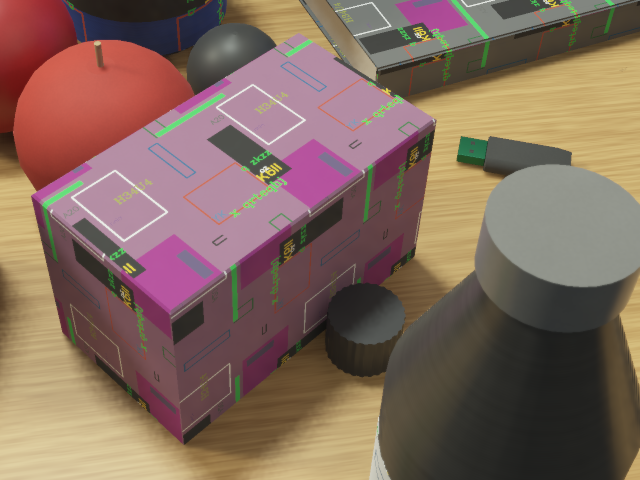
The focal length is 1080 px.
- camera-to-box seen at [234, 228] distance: 33.6 centimetres
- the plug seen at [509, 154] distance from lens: 45.9 centimetres
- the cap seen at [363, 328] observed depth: 38.0 centimetres
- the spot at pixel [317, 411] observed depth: 37.9 centimetres
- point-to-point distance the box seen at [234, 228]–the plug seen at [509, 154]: 16.7 centimetres
